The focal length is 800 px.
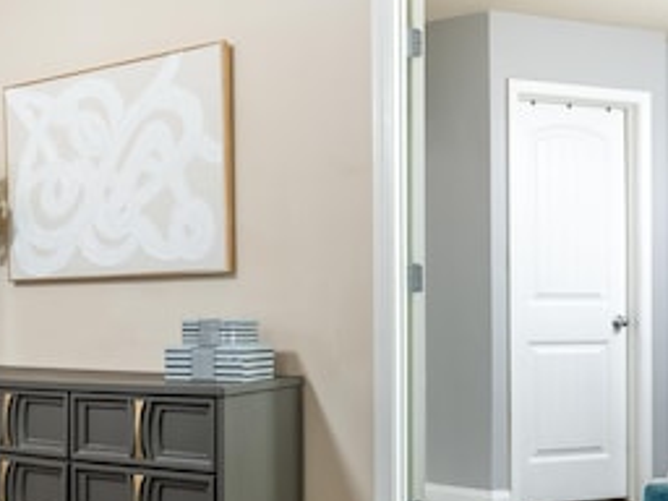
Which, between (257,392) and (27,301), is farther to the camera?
(27,301)

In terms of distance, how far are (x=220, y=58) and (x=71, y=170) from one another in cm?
74

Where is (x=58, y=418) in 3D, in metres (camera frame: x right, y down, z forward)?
(-0.84, 0.51, 2.35)

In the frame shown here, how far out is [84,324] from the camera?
9.59ft

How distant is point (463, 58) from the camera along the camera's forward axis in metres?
4.17

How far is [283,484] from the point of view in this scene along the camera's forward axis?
2.41 meters

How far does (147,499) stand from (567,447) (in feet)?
8.63

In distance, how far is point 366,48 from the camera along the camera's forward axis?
2510 millimetres

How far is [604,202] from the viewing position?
4367mm

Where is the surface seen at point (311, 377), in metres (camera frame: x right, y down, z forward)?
(-0.08, 0.41, 2.53)

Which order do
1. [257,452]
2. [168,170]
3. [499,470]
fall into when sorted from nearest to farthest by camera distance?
[257,452]
[168,170]
[499,470]

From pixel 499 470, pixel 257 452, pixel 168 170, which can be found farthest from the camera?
pixel 499 470

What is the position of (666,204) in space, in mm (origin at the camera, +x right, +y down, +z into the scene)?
(1732, -227, 4423)

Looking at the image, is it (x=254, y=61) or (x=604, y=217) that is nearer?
(x=254, y=61)

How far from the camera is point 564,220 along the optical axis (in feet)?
14.0

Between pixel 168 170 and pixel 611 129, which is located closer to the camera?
pixel 168 170

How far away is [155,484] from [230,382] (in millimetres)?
356

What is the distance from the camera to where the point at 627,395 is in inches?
169

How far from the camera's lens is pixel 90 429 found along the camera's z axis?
7.58ft

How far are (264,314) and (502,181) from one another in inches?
74.4

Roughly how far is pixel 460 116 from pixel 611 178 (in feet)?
2.95

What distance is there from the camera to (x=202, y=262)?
2686 mm

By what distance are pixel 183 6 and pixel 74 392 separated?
1.38 meters
